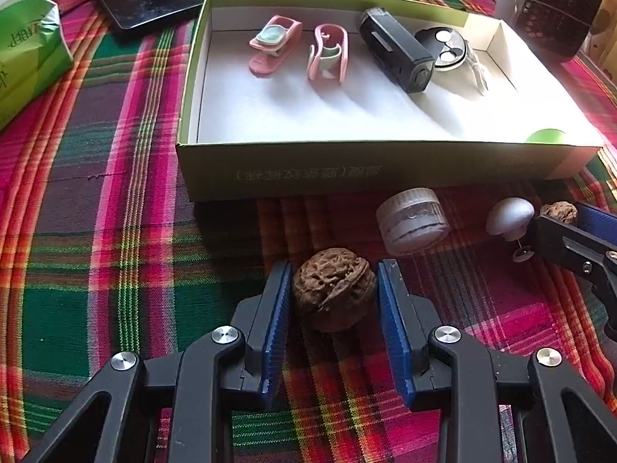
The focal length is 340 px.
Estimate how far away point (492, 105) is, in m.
0.224
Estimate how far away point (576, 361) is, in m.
0.121
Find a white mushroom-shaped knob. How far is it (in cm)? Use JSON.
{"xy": [509, 220], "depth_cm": 14.2}
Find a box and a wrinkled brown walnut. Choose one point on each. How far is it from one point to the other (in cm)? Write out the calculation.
Box: pixel (242, 150), depth: about 11.8 cm
Wrinkled brown walnut: pixel (334, 287), depth: about 10.6 cm
Difference across the image: about 5.6 cm
Depth difference = 11.8 - 10.6 = 1.2 cm
Distance = sqrt(difference across the image^2 + depth difference^2) = sqrt(5.6^2 + 1.2^2) = 5.7 cm
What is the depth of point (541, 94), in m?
0.219
